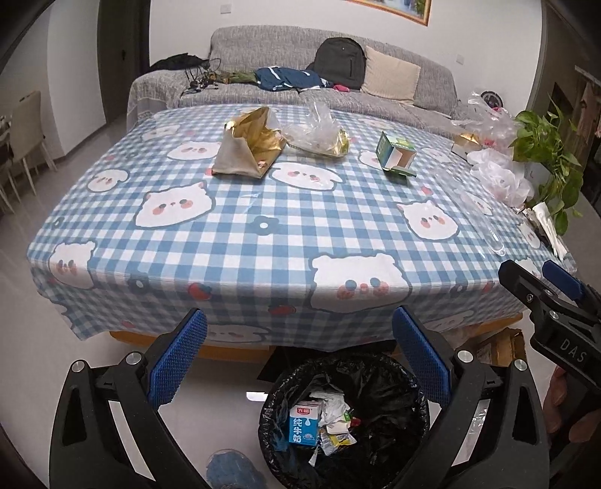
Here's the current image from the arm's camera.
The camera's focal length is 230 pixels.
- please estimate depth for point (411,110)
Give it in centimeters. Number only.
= 114.6
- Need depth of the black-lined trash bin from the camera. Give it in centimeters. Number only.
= 34.7
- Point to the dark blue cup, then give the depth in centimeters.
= Not in view
